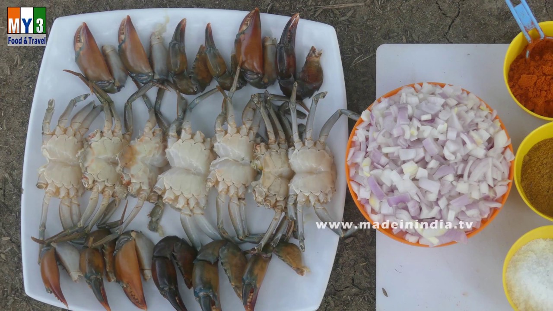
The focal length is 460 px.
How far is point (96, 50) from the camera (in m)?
0.55
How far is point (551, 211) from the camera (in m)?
0.47
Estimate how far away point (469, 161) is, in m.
0.45
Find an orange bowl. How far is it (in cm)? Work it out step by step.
Location: (402, 234)
Opposite edges: (345, 161), (505, 200)
Size in pixels = sqrt((505 - 345)^2 + (200 - 161)^2) = 165 px
Actual size: about 16.5 cm
Distance = focal length * actual size / size in pixels = 460 * 16.5 / 165 = 46.0 cm
